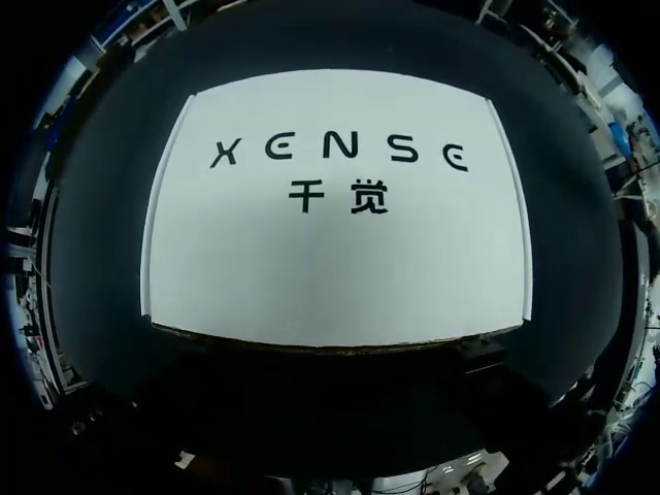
Please report the distance between the lens and the spot at (362, 267).
Options: 9.7 centimetres | 6.4 centimetres | 2.7 centimetres | 4.2 centimetres
9.7 centimetres

what is distance between the spot at (457, 254) and the spot at (362, 267)
Options: 4.9 centimetres | 2.8 centimetres | 1.0 centimetres | 1.7 centimetres
4.9 centimetres

What's the z-distance of the spot at (457, 254) from the camera?
Options: 9.7 centimetres | 5.3 centimetres
9.7 centimetres

Checking: how far is the spot at (459, 254) from my camera right now?
Options: 4.6 centimetres | 9.7 centimetres
9.7 centimetres

Distance, the spot at (459, 254) to the spot at (426, 255), in centimetres?
1.9 centimetres

How far back from the lens is the spot at (426, 255)?
Options: 15.2 centimetres | 23.7 centimetres | 9.7 centimetres | 37.0 centimetres
9.7 centimetres

What depth does the camera see the spot at (374, 257) at?
Options: 5.0 centimetres | 9.8 centimetres | 1.3 centimetres | 2.5 centimetres
9.8 centimetres

